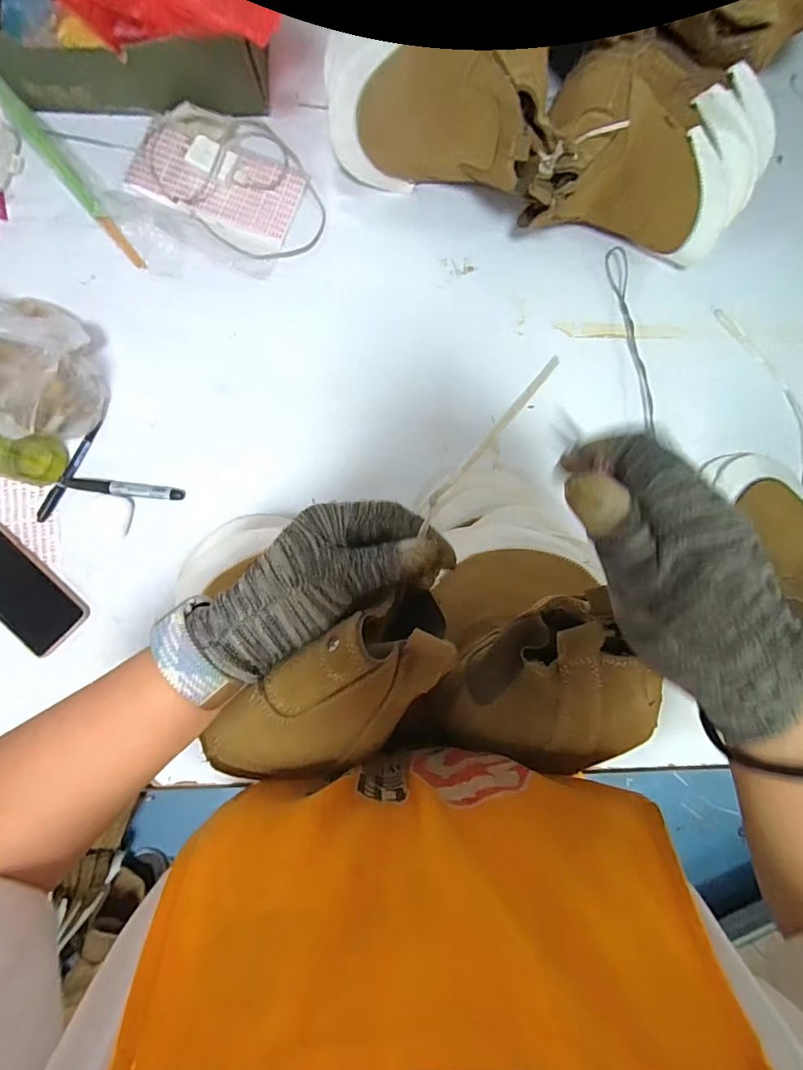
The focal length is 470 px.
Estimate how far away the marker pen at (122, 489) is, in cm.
58.6
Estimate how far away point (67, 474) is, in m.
0.580
